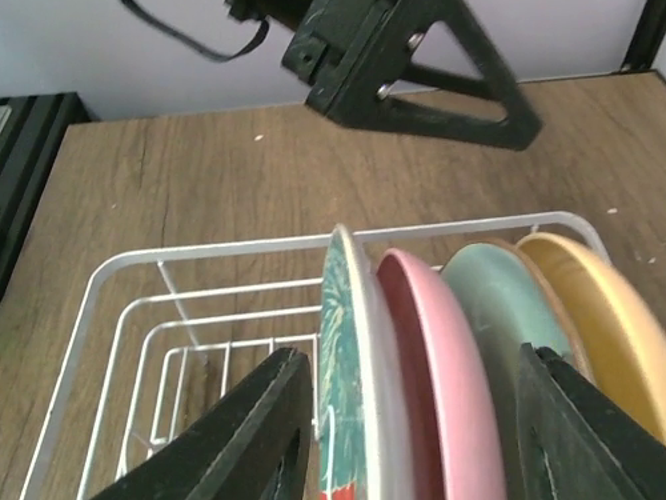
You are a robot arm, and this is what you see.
Q: If the end effector should aim straight at the pink plate located at (458, 474), what in-plane move is needed?
(1) 1.4 cm right, then 6.9 cm down
(2) 1.4 cm right, then 6.9 cm up
A: 1
Q: Would you say the yellow plate located at (637, 367) is less than 22 cm from the gripper's fingertips?
(1) Yes
(2) No
A: 1
Q: Robot, how far forward along the gripper's axis is the pink plate located at (458, 474) from your fingertips?
(1) 4.8 cm
(2) 3.1 cm
A: 2
